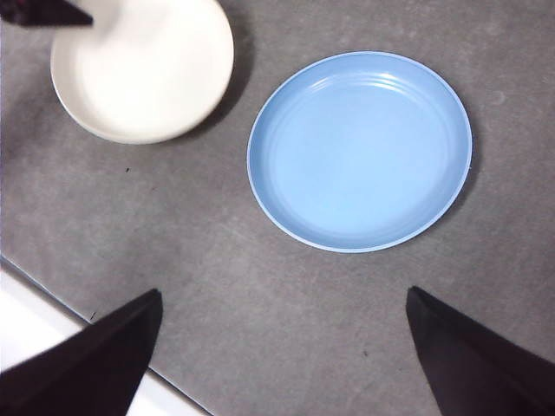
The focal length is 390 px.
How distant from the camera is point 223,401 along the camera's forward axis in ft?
1.09

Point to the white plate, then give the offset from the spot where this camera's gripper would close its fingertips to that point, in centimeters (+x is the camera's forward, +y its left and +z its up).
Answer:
[143,70], offset (34.7, 16.9, 19.3)

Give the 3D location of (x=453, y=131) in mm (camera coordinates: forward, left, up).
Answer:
(346, -149, 67)

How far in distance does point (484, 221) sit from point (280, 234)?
6.95 inches

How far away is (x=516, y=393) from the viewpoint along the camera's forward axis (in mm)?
73

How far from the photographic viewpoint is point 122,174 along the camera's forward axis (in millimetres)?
437

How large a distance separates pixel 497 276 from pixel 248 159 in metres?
0.24

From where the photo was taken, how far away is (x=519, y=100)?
356 mm

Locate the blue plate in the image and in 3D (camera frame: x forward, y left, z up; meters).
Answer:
[360, 147], at (0.373, -0.072, 0.056)

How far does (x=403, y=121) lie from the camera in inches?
14.55

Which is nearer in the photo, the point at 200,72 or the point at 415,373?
the point at 415,373

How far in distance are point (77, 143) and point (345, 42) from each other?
332mm

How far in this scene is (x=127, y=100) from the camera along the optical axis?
0.46 m

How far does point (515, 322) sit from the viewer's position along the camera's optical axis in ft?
0.98

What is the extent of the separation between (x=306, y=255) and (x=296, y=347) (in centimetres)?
8.0

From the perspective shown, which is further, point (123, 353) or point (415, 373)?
point (415, 373)

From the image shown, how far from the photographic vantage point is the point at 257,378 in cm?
33.3

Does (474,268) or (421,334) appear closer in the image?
(421,334)

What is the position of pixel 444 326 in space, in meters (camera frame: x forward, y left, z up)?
(0.097, -0.039, -0.029)
